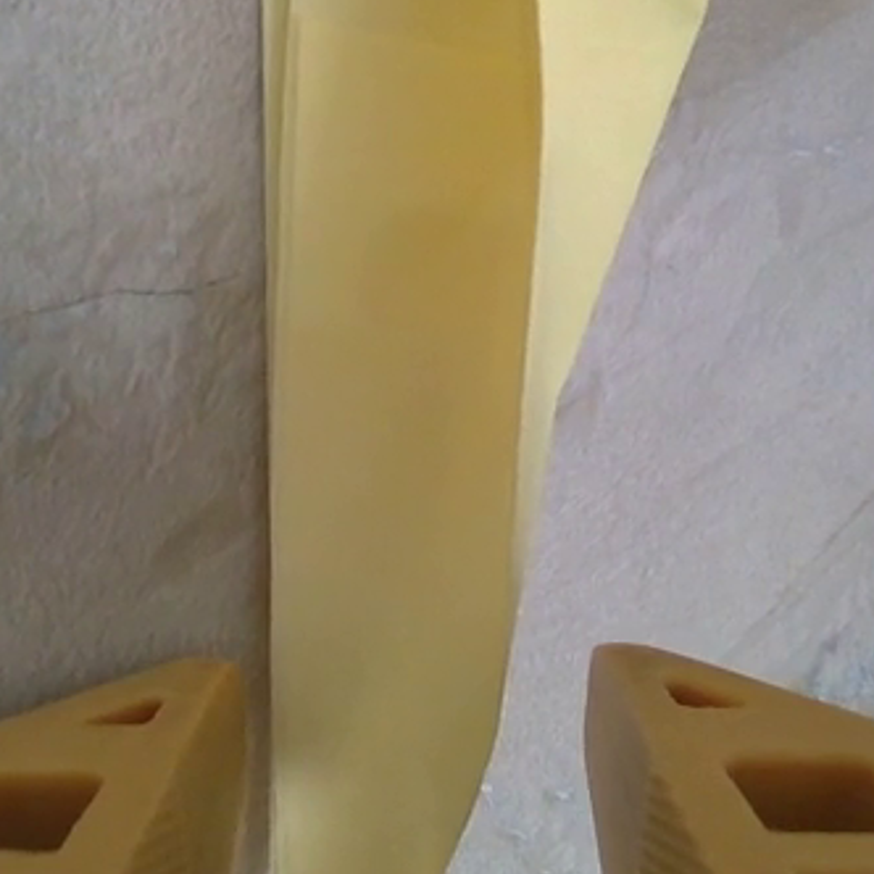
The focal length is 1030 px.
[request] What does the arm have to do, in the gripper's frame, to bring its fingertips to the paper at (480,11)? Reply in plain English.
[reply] For the jaws to reach the paper at (480,11), they need to travel 0.7 cm to the right, 5.5 cm up and 3.4 cm forward.
